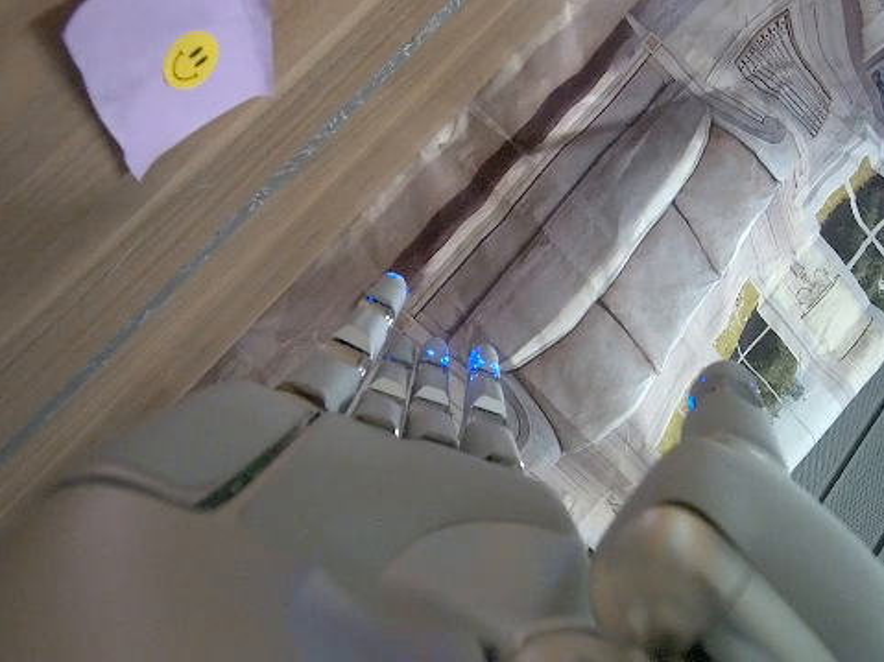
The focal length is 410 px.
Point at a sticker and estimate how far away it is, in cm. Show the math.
Position in the image: (178, 74)
Endpoints: (165, 60), (216, 60)
Apparent size = 216 - 165 = 51 px
Physical size ≈ 1.9 cm
Distance = focal length · physical size / apparent size = 410 · 1.9 / 51 = 15.3 cm
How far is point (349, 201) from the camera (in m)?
0.480
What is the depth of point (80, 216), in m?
0.178
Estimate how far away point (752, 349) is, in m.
0.735
